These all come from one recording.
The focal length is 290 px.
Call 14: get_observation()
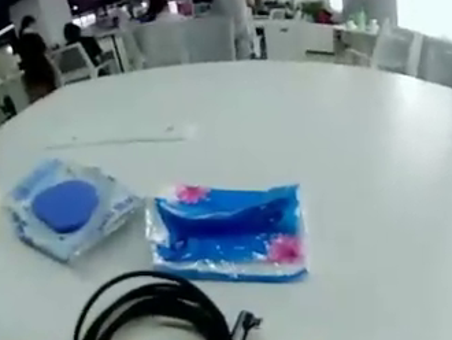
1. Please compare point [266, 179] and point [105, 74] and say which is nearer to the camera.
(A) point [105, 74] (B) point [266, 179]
B
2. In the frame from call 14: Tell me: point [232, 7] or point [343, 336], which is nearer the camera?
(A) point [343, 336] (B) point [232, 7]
A
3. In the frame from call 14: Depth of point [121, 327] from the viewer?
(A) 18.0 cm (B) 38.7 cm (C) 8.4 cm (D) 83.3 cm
A
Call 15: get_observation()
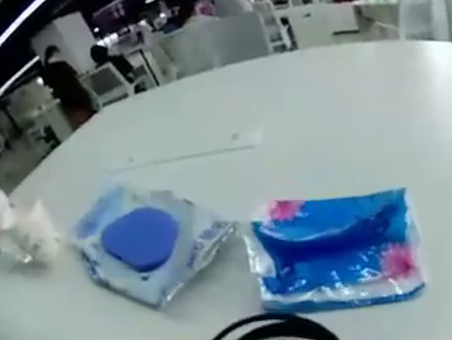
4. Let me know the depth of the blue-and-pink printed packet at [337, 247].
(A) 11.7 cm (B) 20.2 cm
B
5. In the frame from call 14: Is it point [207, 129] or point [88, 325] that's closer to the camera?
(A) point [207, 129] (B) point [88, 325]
B
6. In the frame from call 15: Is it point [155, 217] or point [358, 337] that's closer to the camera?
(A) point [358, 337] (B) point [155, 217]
A
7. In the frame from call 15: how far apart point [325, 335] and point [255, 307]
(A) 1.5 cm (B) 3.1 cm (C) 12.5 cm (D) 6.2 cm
D
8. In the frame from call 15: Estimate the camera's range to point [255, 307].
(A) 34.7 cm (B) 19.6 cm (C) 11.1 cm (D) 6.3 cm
B
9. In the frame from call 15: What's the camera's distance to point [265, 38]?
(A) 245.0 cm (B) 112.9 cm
B
